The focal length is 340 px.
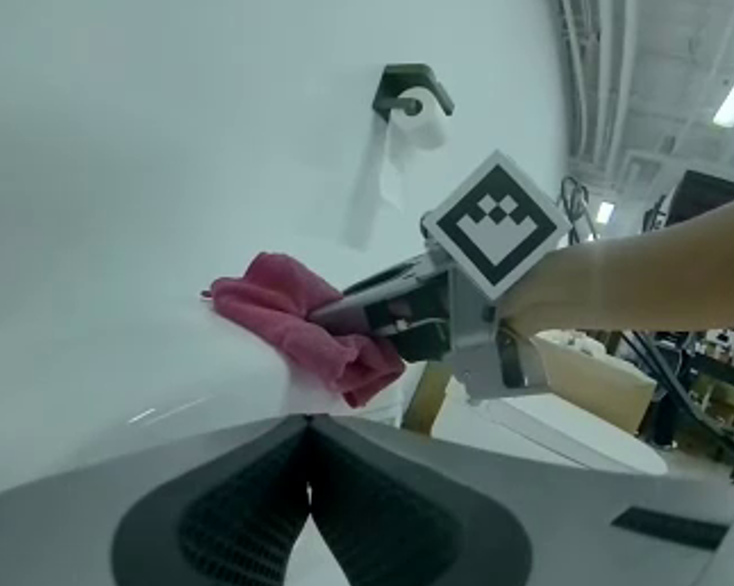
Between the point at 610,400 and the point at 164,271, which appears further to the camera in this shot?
the point at 610,400

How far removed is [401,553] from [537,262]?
187 millimetres

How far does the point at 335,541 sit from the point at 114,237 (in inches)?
15.44

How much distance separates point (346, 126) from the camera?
1.903 feet

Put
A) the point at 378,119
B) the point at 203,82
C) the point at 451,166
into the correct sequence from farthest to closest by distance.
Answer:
the point at 451,166 > the point at 378,119 > the point at 203,82

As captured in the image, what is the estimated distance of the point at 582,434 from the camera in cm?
84.1

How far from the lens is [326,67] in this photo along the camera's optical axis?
49.1cm

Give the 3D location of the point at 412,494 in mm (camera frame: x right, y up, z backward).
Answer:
(11, -43, -71)

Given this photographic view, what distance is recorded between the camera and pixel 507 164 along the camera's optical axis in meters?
0.19

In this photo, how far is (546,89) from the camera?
70.68 inches

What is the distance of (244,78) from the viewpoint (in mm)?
387

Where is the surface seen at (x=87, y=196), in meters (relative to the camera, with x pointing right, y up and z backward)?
(-0.301, 0.099, -0.288)

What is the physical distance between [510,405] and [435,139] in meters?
0.68

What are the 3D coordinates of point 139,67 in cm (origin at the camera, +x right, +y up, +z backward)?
(-24.4, 24.7, -27.6)

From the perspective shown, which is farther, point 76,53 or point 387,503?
point 76,53

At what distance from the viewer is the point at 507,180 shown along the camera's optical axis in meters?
0.20

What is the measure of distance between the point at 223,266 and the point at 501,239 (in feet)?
1.31

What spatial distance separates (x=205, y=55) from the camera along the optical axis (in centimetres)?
33.1

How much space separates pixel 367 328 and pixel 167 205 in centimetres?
30.1

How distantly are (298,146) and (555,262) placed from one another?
43.0 cm

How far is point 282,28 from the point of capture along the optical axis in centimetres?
39.9

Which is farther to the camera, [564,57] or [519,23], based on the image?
[564,57]

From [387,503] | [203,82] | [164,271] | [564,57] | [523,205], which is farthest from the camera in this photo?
[564,57]
